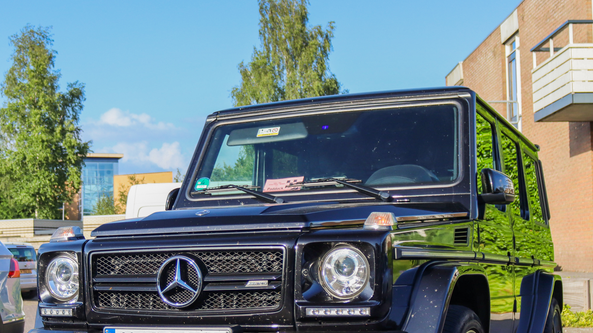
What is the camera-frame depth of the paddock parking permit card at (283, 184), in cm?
444.5
